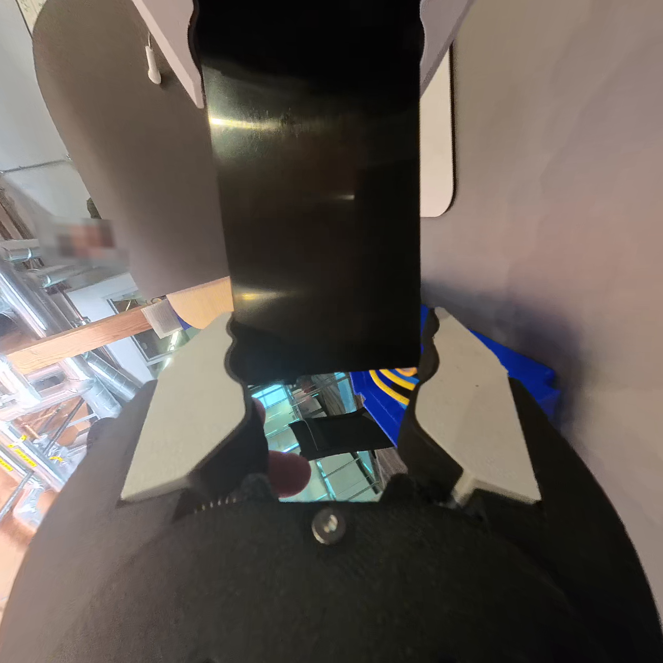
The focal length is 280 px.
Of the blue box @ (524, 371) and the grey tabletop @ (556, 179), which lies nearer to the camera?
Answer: the grey tabletop
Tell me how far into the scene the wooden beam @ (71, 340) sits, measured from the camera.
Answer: about 2197 mm
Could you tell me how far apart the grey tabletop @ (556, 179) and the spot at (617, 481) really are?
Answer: about 260 mm
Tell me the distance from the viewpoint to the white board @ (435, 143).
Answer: about 275 mm
